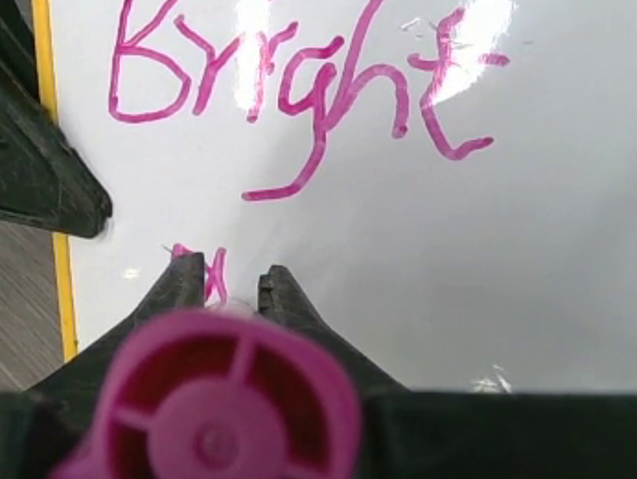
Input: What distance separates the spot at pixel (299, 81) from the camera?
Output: 163 millimeters
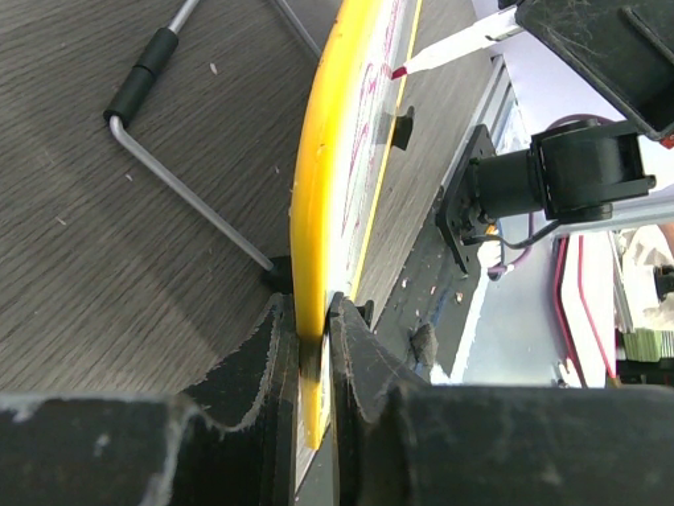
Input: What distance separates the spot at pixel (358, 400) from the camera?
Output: 73 millimeters
